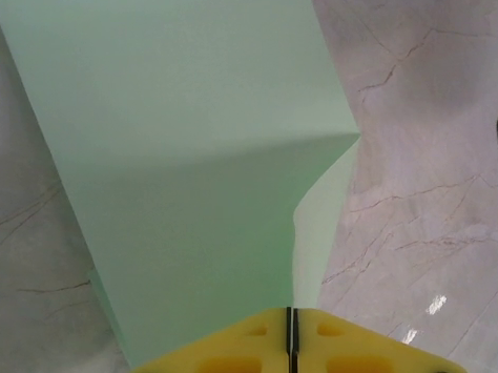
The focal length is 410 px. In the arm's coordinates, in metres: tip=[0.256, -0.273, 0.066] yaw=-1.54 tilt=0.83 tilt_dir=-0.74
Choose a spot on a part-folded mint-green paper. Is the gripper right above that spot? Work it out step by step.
Part-folded mint-green paper: at (165, 41)
Spot straight below the gripper: (197, 298)
Offset right in the image ≈ -0.014 m
Offset up in the image ≈ 0.080 m
Image right, in the arm's axes = (cos(yaw), sin(yaw)) = (cos(-1.54), sin(-1.54)) = (0.031, -1.000)
Image up, in the arm's axes = (-sin(yaw), cos(yaw)) = (1.000, 0.031)
Move = offset right · image right + offset up · image up = -0.014 · (0.031, -1.000) + 0.080 · (1.000, 0.031) = (0.080, 0.016) m
Target = tip + move = (0.256, -0.273) + (0.080, 0.016) = (0.336, -0.257) m
Distance to move = √(0.080² + 0.016²) = 0.082 m
Lined up (within 0.02 m)? 0.082 ≥ 0.02, so no
